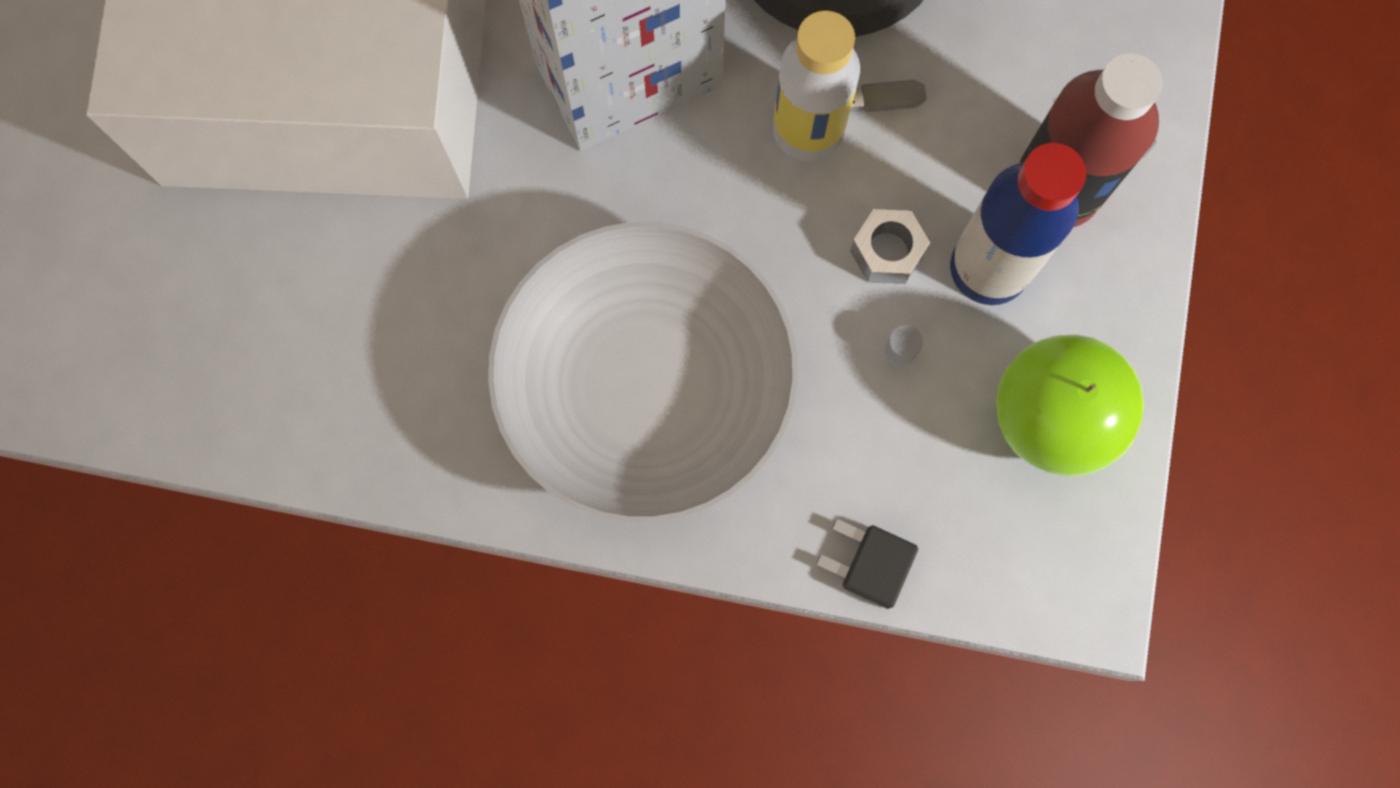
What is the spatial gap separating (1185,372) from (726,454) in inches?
43.73

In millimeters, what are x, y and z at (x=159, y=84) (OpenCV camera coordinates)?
(-287, -164, 686)

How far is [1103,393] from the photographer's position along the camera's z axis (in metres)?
0.677

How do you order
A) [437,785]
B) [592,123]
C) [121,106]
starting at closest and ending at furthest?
[121,106] < [592,123] < [437,785]

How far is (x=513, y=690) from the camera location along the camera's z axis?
1.565m

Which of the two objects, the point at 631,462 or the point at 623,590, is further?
the point at 623,590

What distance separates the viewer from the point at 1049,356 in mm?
690

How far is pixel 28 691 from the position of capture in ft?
5.132

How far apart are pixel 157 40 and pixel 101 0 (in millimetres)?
153

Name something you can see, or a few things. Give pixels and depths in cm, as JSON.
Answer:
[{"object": "bottle", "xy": [1105, 124], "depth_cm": 66.3}, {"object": "nut", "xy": [899, 228], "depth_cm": 76.0}]

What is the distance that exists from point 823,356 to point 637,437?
0.119m

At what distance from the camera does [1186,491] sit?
1620 millimetres

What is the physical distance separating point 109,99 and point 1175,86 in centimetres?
61.6

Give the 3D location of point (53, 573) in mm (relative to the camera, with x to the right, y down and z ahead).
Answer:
(-799, 222, 1596)

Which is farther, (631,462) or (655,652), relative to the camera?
(655,652)

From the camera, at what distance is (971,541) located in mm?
731

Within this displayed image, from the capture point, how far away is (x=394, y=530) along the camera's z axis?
734 millimetres

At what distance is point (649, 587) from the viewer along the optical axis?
159.3cm
